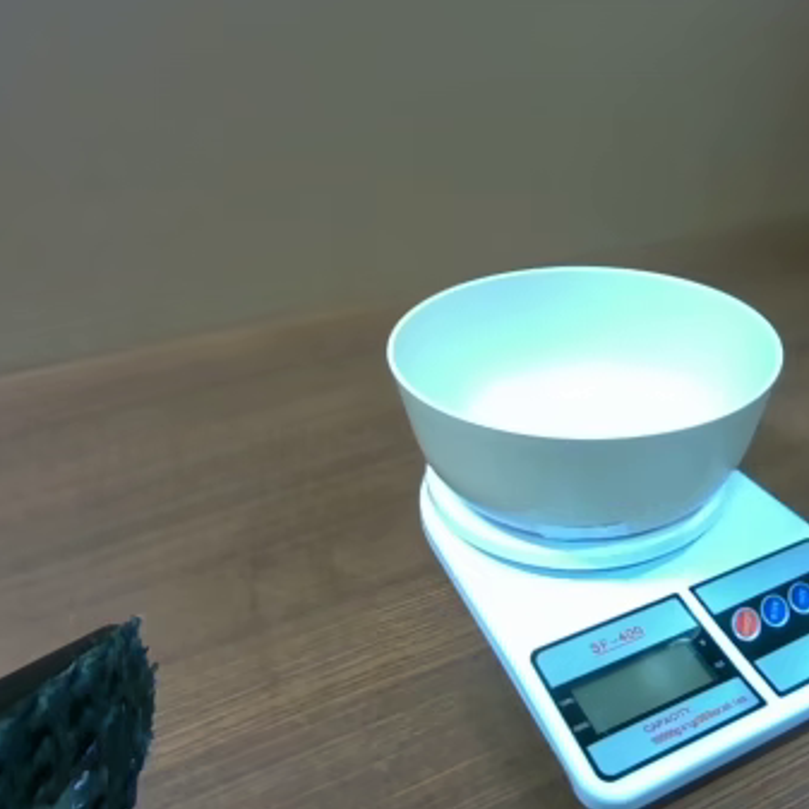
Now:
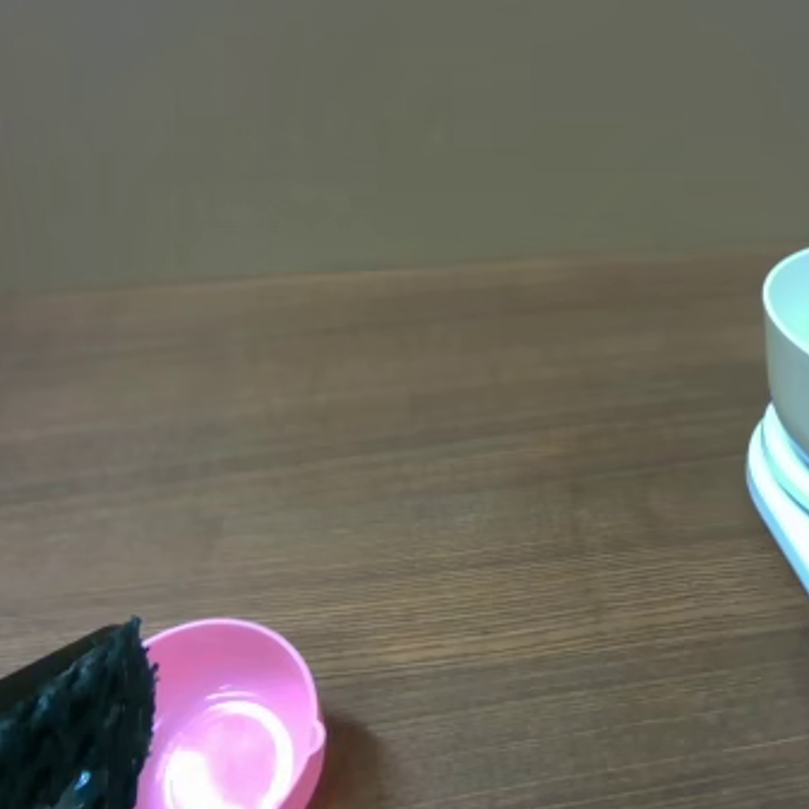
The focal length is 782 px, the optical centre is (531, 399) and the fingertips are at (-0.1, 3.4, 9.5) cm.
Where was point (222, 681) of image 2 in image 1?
out of view
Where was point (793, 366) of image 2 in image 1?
[413, 413]
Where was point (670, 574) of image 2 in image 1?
[350, 629]
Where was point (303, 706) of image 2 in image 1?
out of view
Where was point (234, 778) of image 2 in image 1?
out of view
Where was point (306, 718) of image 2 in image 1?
out of view
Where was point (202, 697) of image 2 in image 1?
out of view
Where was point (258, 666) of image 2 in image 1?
out of view
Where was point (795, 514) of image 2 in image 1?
[458, 546]
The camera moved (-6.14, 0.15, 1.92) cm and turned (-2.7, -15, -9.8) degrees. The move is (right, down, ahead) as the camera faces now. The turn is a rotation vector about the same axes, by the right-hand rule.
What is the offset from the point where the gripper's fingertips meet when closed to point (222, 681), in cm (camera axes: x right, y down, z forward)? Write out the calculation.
Same point in image 1: out of view, so can't triangulate
Depth by eye ~ 25.1 cm
Right of the camera = (x - centre x) * depth / focal length = (222 - 531) * 25.1 / 782 = -9.9 cm
Down from the camera = (y - centre y) * depth / focal length = (681 - 399) * 25.1 / 782 = 9.1 cm
Offset = (right, down, depth) - fingertips = (-9.9, 9.1, 25.1) - (-0.1, 3.4, 9.5) = (-9.8, 5.7, 15.6) cm
If I closed now, would that point be between the fingertips? no
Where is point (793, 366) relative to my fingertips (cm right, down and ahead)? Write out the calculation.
Same point in image 1: (413, 413)
Lens distortion: small
Corrected for the turn = (413, 413) rotated by (2.7, 15, 9.8) degrees = (621, 373)
Disparity in x = 621 - 793 = -172 px
Pixels from centre = 621 - 531 = 90 px
Depth = (focal length * move right - pixels from centre * move ahead) / disparity = (782 * (-6.14) - 90 * 1.92) / (-172) = (-4801.48 - 172.8) / (-172) = -4974.28 / (-172) = 28.9 cm
Right of the camera = (x - centre x) * depth / focal length = (793 - 531) * 28.9 / 782 = 9.7 cm
Down from the camera = (y - centre y) * depth / focal length = (366 - 399) * 28.9 / 782 = -1.2 cm
Offset = (right, down, depth) - fingertips = (9.7, -1.2, 28.9) - (-0.1, 3.4, 9.5) = (9.8, -4.6, 19.4) cm
If I closed now, would that point be between the fingertips? no
